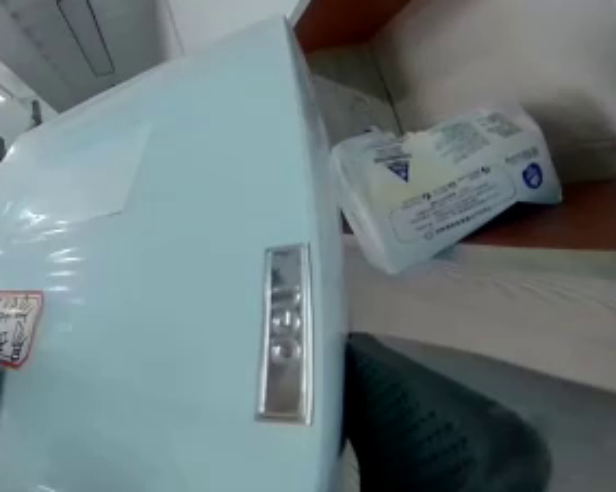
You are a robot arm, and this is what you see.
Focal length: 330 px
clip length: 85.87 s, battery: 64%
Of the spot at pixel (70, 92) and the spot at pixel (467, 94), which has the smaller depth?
Of the spot at pixel (467, 94) and the spot at pixel (70, 92), the one nearer the lens is the spot at pixel (467, 94).

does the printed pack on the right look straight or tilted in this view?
tilted in the view

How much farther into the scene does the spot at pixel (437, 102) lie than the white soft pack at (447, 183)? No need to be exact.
Relative to the camera, the spot at pixel (437, 102) is deeper than the white soft pack at (447, 183) by 140 mm.

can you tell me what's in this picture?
a big pale blue glossy surface with a shiny silvery rectangle on it fills the left side, with a white printed soft pack to the right and a dark textured gripper finger below.

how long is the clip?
the clip is 85.87 s long.

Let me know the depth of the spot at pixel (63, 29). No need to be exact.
From where the picture was taken, the spot at pixel (63, 29) is about 1748 mm away.

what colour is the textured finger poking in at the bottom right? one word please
black

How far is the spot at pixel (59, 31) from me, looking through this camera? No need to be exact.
The spot at pixel (59, 31) sits 1736 mm from the camera.

